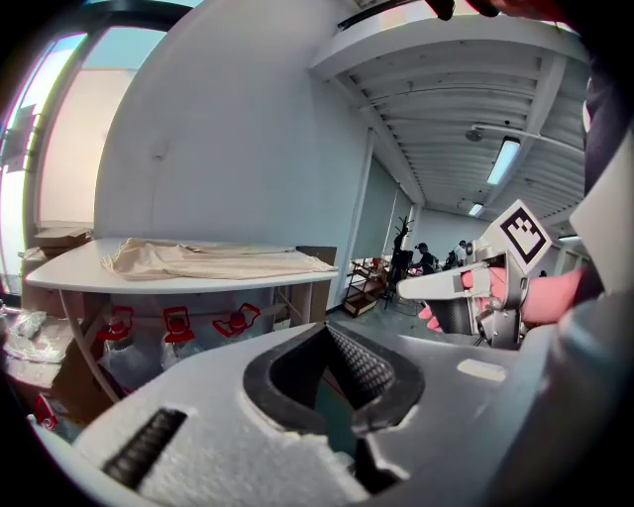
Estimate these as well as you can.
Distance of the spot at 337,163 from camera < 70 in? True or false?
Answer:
true
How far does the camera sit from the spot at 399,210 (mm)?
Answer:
The spot at 399,210 sits about 3536 mm away.
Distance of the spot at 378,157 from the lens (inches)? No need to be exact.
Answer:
It's 90 in away.
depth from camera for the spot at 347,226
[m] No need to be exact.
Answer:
The camera is 1.85 m from the spot at 347,226.
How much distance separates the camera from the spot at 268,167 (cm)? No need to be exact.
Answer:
The camera is 99 cm from the spot at 268,167.
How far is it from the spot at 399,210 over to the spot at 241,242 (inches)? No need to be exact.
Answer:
Just about 149 in.
